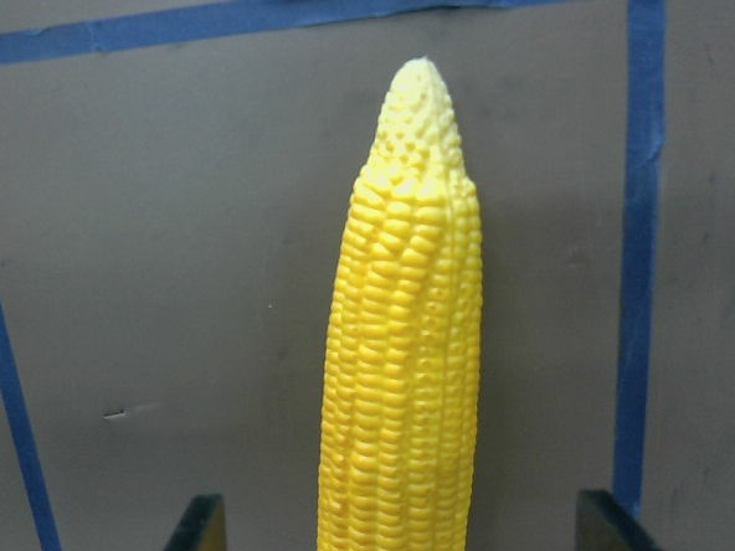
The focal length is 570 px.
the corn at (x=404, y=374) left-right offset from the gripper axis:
0.1 in right
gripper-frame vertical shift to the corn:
1.5 in up
